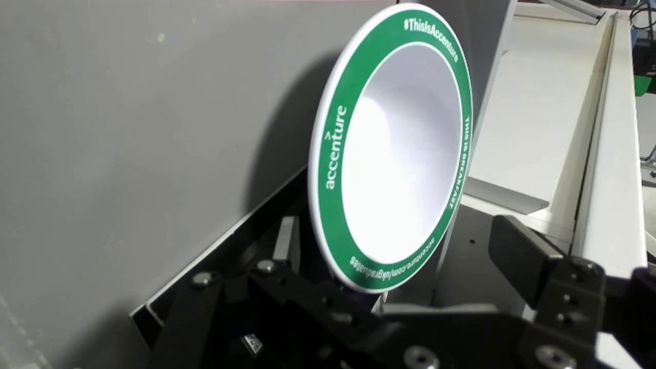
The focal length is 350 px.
Query: Which lies at a shorter distance from the camera: the bowl near x=402, y=154 or the surface at x=31, y=98?
Result: The surface at x=31, y=98
Query: Estimate how far from the lens the surface at x=606, y=142 is. I need it in mm.
Result: Roughly 389 millimeters
Query: Depth to the surface at x=136, y=164, please. I need it in mm.
Result: Roughly 125 millimeters
Query: From where the camera stands, is the surface at x=500, y=128 or the surface at x=541, y=195 closer?
Result: The surface at x=541, y=195
Query: how far away is the surface at x=31, y=98 from the bowl near x=402, y=154
I need it in mm.
Result: Roughly 211 millimeters
Query: How far from the camera would you say the surface at x=192, y=254 is? I need it in mm.
Result: Roughly 160 millimeters
Query: How far away does the surface at x=572, y=16 sit from the point where this was shot? I need it in mm.
Result: Roughly 1206 millimeters
